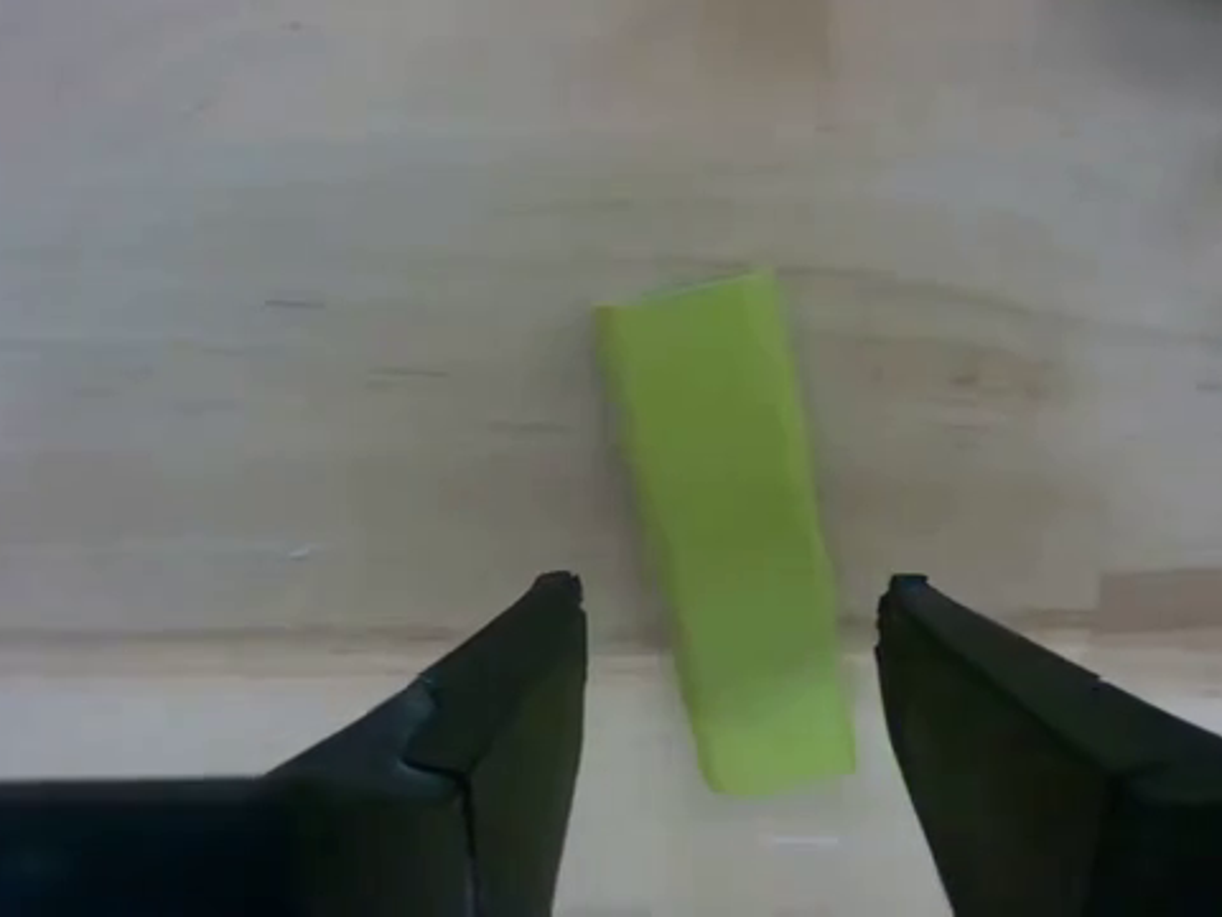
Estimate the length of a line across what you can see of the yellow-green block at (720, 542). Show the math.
Physical span: about 2.3 cm
Opposite edges: (653, 558), (817, 520)
Apparent span = sqrt((817 - 653)^2 + (558 - 520)^2) = 168 px
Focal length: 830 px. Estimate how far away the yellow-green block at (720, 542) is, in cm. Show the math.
Distance = focal length * physical span / apparent span = 830 * 2.3 / 168 = 11.4 cm
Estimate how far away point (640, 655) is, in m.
0.14
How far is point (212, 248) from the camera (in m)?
0.12
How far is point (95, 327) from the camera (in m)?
0.12
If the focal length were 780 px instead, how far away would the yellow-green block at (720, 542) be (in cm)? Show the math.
Distance = focal length * physical span / apparent span = 780 * 2.3 / 168 = 10.7 cm
